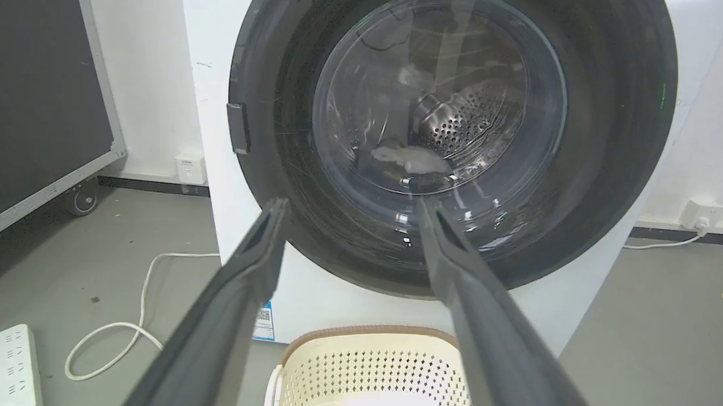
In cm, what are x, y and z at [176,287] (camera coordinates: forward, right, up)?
(78.2, -44.7, -20.5)

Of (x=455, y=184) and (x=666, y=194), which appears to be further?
(x=666, y=194)

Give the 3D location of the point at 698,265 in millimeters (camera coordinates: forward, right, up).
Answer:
(956, 1018, -191)

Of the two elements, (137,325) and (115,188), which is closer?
(137,325)

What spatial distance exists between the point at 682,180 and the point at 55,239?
1885mm

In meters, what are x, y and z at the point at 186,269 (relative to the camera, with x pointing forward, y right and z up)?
(0.840, -0.454, -0.172)

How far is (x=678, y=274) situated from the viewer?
3.020 feet

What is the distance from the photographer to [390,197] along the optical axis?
486 millimetres

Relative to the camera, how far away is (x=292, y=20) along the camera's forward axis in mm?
339

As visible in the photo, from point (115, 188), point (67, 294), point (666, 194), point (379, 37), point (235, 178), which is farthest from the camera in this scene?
point (115, 188)

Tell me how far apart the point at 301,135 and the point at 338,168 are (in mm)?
75

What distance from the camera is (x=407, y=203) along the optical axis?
487mm

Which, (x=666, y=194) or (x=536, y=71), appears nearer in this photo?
(x=536, y=71)

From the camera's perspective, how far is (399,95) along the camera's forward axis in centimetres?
41.9

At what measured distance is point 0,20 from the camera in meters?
0.614

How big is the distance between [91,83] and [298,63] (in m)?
0.899

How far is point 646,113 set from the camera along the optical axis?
12.93 inches

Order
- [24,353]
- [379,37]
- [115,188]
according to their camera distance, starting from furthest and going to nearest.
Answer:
[115,188]
[24,353]
[379,37]

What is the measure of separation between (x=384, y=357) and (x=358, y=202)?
0.278 meters

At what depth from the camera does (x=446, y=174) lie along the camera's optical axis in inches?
18.48

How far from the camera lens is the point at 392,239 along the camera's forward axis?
1.510 ft

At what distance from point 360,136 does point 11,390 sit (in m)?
0.723

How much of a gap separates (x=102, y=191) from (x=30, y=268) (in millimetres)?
413
